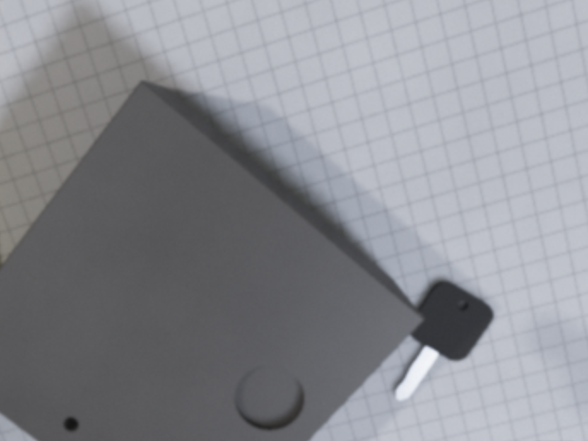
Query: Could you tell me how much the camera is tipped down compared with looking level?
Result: 81°
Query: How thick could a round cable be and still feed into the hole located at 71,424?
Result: 0.5cm
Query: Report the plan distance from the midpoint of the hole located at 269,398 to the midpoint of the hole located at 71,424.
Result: 7.0cm
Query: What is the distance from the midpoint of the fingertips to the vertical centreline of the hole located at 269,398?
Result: 4.9cm
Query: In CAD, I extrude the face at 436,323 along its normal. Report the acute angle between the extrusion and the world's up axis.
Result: 0°
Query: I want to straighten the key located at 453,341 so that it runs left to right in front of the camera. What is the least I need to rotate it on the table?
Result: 59°
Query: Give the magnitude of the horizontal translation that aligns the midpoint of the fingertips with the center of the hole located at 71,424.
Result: 8.5cm
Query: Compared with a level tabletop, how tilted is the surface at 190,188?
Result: 0°
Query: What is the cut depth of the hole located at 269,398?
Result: 0.4cm
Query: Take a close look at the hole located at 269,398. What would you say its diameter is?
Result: 2.4cm
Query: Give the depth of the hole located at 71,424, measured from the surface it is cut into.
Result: 0.9cm
